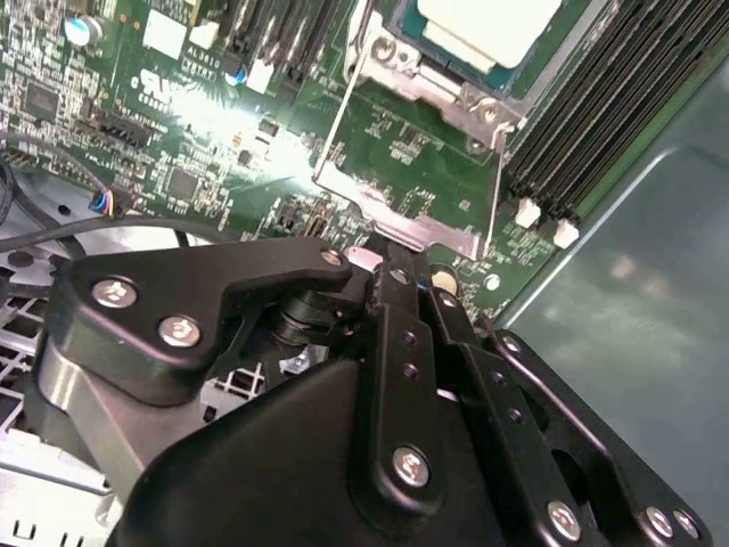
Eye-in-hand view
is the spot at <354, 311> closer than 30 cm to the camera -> yes
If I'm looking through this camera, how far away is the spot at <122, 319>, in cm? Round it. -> 7
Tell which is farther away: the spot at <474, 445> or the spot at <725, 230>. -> spot at <725, 230>
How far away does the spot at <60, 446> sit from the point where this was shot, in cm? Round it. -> 8
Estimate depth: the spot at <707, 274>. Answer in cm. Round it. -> 16
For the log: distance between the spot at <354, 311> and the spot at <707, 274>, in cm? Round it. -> 13
